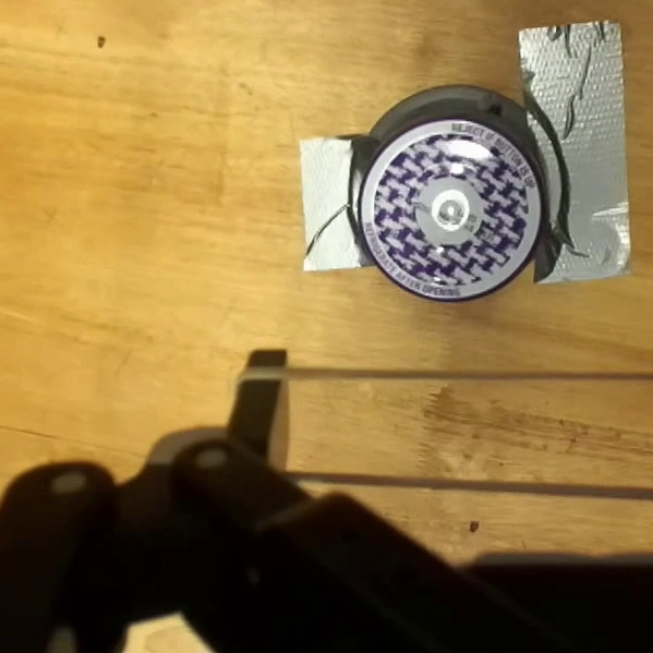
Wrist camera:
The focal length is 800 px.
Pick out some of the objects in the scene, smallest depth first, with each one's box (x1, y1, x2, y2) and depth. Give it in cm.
- silver duct tape: [519, 22, 631, 283], 39.4 cm
- silver duct tape: [300, 137, 372, 270], 42.0 cm

